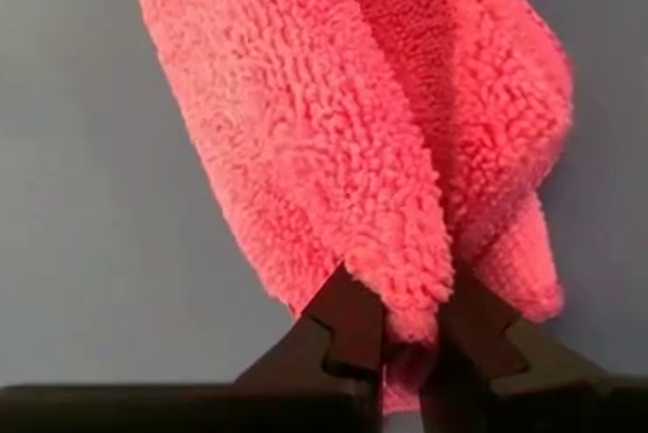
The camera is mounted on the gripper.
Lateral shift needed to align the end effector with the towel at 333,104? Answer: Roughly 0.4 in left.
